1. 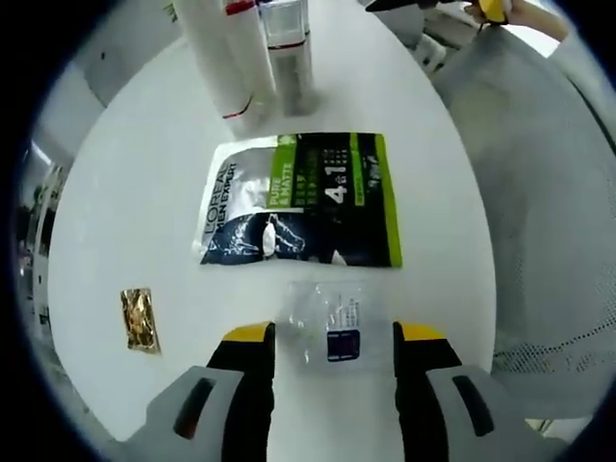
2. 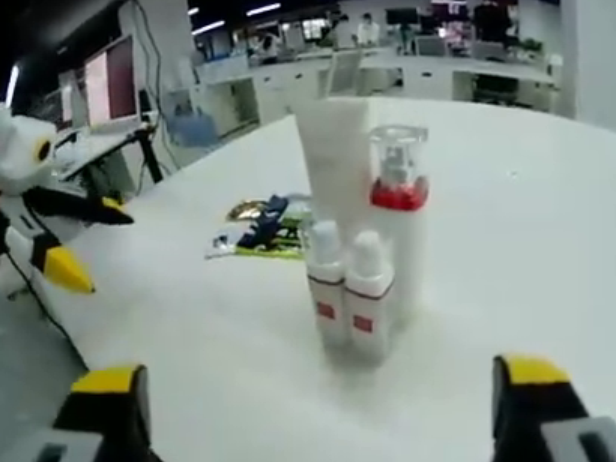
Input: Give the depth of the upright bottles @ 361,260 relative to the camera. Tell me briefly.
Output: Somewhere near 18.8 centimeters.
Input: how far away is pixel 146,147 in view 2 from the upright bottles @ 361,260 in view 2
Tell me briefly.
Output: ~86.9 centimeters
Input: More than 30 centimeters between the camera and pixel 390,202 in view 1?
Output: no
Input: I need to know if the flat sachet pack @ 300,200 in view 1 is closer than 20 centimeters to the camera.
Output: yes
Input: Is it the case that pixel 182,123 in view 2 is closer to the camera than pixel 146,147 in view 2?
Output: no
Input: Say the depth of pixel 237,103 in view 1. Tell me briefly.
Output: 13.1 centimeters.
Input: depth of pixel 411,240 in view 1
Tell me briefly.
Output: The depth is 14.3 centimeters.
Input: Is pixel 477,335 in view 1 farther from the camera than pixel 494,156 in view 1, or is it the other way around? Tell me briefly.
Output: That's pixel 494,156 in view 1.
